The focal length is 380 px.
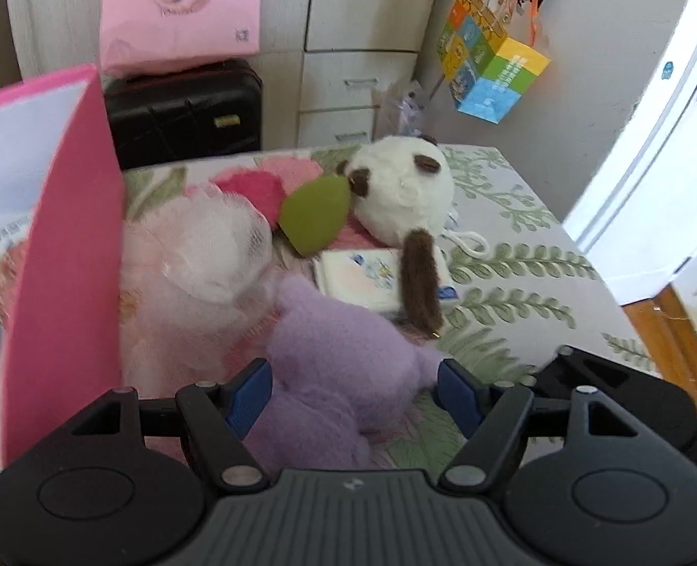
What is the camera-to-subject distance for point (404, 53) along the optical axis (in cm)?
93.4

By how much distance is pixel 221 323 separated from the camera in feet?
0.60

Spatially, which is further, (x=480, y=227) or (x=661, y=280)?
(x=661, y=280)

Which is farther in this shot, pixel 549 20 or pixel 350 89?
pixel 350 89

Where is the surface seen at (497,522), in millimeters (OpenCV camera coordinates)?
(24, 38, 49)

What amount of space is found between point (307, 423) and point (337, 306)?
6.3 centimetres

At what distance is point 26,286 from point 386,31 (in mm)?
1035

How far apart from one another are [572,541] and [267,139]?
109.5 cm

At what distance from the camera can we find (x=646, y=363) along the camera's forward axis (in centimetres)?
24.5

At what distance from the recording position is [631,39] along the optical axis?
384 mm

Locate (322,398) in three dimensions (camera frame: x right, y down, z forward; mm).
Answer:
(-11, 50, 161)

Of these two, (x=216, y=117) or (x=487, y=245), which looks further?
(x=216, y=117)

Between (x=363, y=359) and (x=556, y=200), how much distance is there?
647 millimetres

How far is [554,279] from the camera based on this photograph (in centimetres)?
28.0

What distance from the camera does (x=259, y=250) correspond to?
178 mm

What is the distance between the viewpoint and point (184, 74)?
24.52 inches

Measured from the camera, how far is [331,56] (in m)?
0.87

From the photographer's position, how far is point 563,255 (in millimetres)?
300

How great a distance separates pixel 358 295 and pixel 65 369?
154 mm

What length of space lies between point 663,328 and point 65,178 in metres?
1.80

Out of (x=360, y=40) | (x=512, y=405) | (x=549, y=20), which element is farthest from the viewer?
(x=360, y=40)

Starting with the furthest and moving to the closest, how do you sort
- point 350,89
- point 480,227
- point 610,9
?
1. point 350,89
2. point 610,9
3. point 480,227

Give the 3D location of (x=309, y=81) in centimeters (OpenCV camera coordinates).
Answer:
(-10.4, -53.2, 90.6)
